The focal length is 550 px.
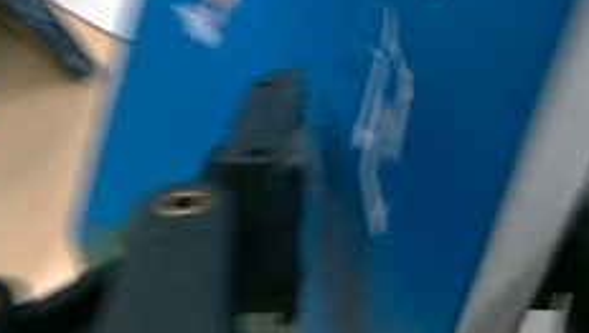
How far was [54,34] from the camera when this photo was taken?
29.3cm

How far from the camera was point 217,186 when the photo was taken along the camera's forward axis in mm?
79

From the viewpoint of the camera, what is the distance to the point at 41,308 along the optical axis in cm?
7.0

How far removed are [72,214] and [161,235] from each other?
203 millimetres

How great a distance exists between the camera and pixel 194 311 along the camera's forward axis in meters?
0.06

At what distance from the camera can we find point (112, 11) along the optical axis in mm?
367

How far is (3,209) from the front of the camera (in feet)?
0.86

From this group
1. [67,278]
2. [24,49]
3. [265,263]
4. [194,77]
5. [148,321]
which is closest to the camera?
[148,321]

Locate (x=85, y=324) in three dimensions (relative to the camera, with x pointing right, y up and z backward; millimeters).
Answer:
(-26, -20, -73)

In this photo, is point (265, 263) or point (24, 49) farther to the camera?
point (24, 49)

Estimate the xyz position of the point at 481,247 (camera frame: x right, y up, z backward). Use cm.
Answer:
(2.2, -0.9, -6.3)

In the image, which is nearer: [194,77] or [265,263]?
[265,263]

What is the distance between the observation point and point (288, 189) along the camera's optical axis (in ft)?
0.27

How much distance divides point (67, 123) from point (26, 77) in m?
0.05

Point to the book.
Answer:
(377,16)

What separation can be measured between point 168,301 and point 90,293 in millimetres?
18

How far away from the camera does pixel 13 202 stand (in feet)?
0.86

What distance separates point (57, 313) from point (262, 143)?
0.116 feet
